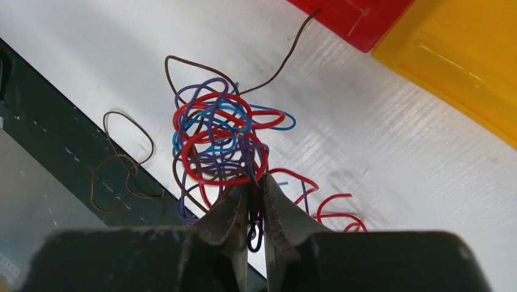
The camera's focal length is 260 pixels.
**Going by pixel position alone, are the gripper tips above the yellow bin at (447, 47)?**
No.

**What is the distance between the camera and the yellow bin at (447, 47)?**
Approximately 12.7 cm.

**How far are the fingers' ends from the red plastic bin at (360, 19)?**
Approximately 10.5 cm.

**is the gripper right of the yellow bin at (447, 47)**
No.

